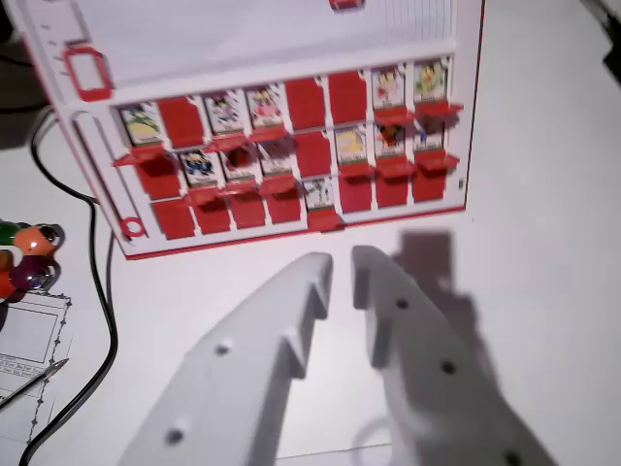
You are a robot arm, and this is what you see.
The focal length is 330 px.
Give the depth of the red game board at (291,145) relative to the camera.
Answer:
26.3 centimeters.
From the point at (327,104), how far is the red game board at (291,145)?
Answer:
4.1 centimeters.
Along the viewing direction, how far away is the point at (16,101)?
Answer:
36.6 centimeters.
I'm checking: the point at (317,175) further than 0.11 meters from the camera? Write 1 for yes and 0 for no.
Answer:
1
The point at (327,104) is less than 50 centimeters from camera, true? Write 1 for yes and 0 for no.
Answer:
1
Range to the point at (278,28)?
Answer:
22.6 centimeters.
